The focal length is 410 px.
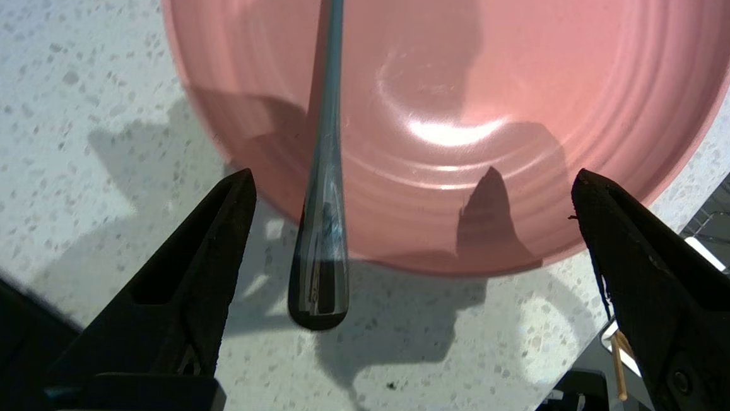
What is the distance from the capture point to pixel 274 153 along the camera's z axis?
15.0cm

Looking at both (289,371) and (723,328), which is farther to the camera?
(289,371)

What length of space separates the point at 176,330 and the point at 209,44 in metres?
0.105

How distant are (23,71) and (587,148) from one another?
21.5 centimetres

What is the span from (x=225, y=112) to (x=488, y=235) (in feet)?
0.342

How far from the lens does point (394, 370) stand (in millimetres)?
173

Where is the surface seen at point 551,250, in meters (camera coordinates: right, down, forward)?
(0.067, 0.016, 0.146)

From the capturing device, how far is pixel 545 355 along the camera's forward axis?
0.173 meters

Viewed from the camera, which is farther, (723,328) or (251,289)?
(251,289)

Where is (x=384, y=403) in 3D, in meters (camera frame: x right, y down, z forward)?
(0.008, 0.084, 0.174)

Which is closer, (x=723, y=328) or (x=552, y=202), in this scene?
(x=723, y=328)

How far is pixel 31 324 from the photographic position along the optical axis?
6.16 inches

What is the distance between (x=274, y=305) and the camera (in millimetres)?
167

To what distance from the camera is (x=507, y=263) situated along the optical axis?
0.479 feet

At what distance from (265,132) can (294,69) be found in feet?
0.085

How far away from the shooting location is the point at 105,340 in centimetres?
6.8

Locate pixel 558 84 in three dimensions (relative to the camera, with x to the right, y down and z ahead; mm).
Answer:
(76, -48, 159)

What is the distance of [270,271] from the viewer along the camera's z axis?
16.6cm

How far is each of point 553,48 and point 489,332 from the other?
0.386 feet

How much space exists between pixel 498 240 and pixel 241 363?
0.373 feet

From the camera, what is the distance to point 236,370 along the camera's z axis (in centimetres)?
16.9
